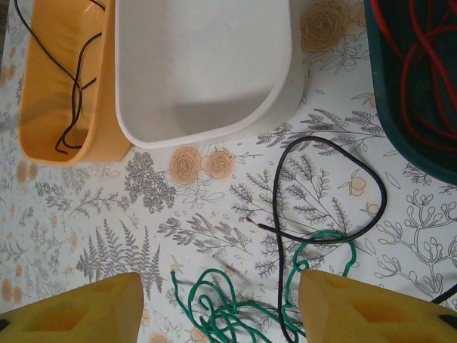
1. Where, right or left, would the teal tray @ x=385, y=84 be in a left-right mirrored copy of the picture?
a: left
b: right
a
2. Which side of the frame should the arm head for if it wants to avoid the orange tray @ x=65, y=20: right or left?
a: right
b: left
a
